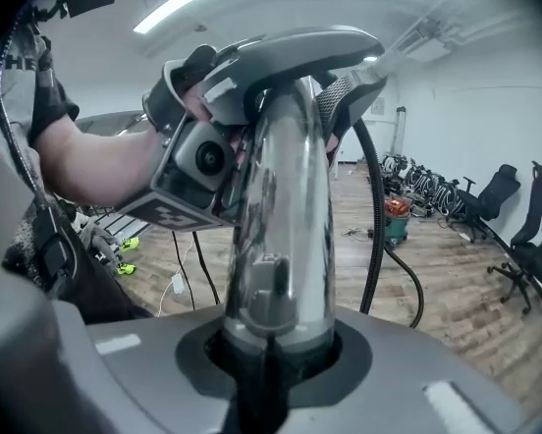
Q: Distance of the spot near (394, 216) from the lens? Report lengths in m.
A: Roughly 1.09 m.
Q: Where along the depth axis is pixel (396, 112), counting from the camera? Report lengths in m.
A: Close to 3.07 m.
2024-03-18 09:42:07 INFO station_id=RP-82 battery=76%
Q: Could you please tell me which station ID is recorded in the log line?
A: The station ID recorded in the log line is RP-82.
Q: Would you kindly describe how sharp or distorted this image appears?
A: The image is somewhat soft and has strong wide-angle distortion, with curved lines and dark corners.
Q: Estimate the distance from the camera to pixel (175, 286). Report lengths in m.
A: About 1.17 m.
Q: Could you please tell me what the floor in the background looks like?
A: Wood-look planks
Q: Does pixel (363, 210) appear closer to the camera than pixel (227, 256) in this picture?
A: no
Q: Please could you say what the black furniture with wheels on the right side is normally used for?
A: Sitting on, such as at a desk
